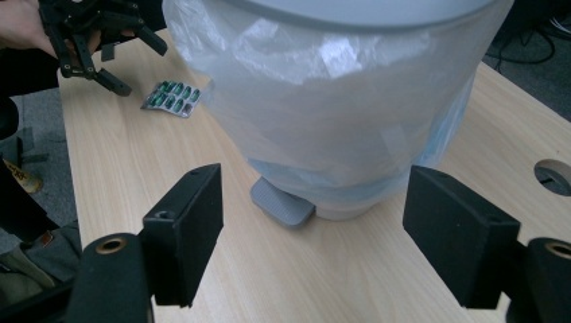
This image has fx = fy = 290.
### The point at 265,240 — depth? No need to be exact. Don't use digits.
Thirty-two centimetres.

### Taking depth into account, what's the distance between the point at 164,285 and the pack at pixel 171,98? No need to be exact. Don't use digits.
Forty centimetres.

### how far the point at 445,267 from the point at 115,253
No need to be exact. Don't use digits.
Eight centimetres.

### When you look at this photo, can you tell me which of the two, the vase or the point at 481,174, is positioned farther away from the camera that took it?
No vase visible.

